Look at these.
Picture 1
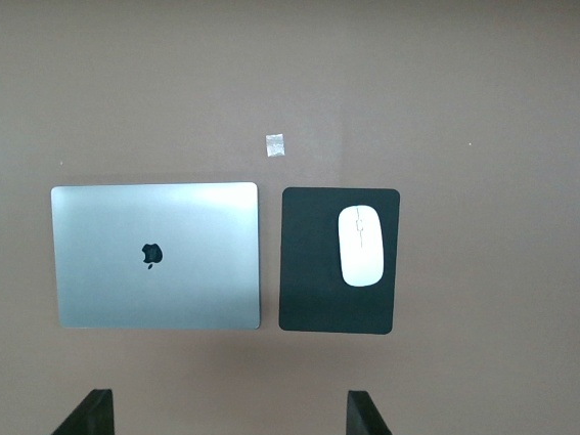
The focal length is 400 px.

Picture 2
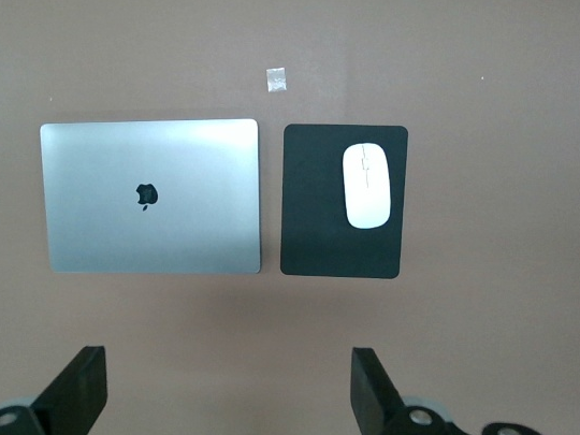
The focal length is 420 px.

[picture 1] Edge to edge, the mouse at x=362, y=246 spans 5.9cm.
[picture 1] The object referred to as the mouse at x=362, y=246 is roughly 11.2cm long.
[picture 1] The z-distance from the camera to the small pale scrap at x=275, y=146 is 55.3cm.
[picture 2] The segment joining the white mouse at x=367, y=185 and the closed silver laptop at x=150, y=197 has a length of 29.2cm.
